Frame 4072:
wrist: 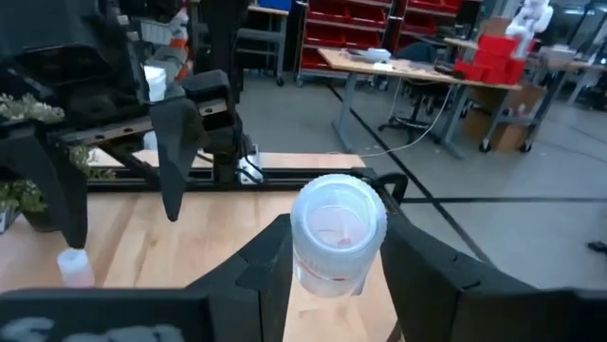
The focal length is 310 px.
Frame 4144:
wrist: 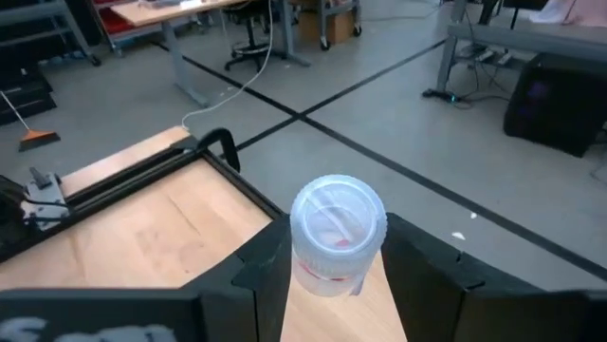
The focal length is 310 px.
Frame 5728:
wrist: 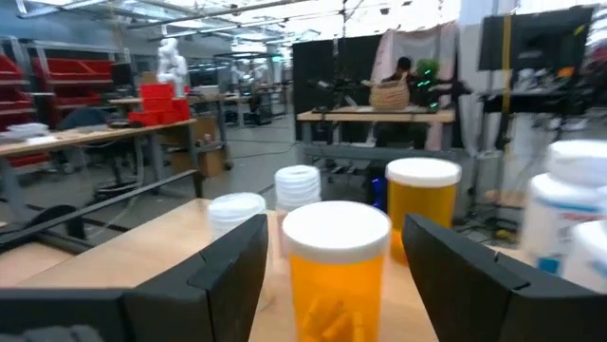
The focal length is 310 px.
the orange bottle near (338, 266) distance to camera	0.11 meters.
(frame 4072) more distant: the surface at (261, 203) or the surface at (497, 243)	The surface at (497, 243).
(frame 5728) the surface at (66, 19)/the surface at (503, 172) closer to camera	The surface at (503, 172).
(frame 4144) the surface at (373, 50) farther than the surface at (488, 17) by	1.17 meters.
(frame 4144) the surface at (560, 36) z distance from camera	1.85 meters.
